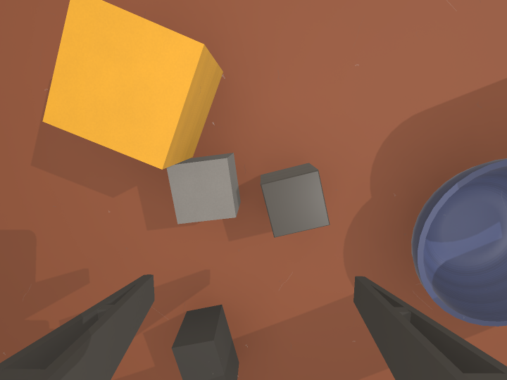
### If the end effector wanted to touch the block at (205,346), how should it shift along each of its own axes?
Left 2.7 cm, down 6.1 cm, forward 4.7 cm

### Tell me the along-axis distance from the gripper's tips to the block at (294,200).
4.3 cm

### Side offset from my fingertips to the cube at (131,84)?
Left 4.8 cm

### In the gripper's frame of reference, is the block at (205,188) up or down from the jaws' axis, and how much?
Up 2.9 cm

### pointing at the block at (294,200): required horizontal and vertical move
Right 2.0 cm, up 2.4 cm

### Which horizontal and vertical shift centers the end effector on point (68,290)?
Left 12.6 cm, down 4.6 cm

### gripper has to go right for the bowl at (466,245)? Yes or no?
Yes

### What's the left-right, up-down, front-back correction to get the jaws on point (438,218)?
Right 10.9 cm, up 0.8 cm, forward 6.7 cm

